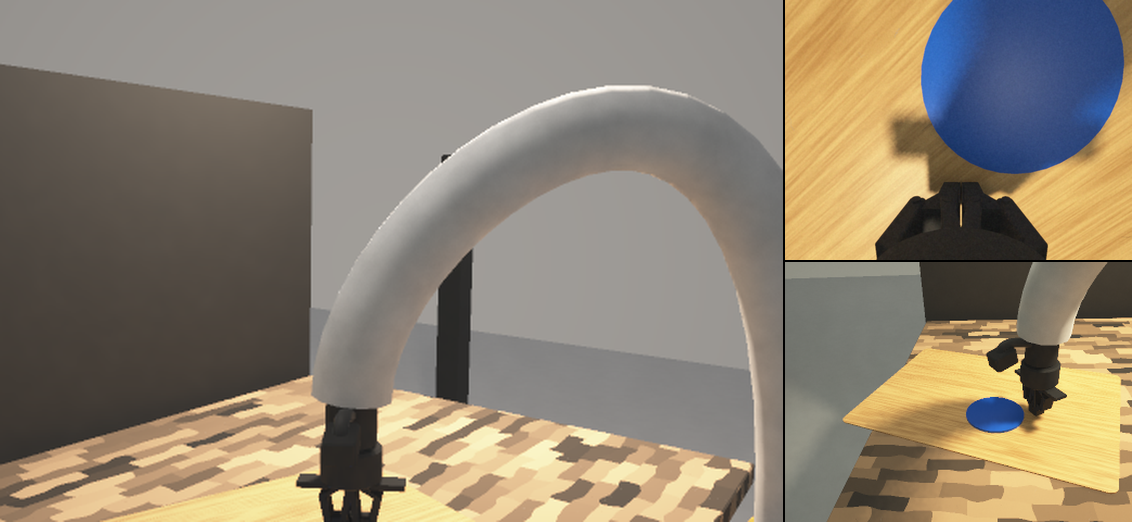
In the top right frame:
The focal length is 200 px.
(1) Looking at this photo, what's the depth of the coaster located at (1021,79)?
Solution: 10.1 centimetres
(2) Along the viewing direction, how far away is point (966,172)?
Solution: 11.9 centimetres
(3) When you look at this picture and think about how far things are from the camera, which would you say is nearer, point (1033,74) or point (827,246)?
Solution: Point (1033,74)
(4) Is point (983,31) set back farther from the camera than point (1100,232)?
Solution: No
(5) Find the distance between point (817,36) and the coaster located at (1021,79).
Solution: 10.4 centimetres
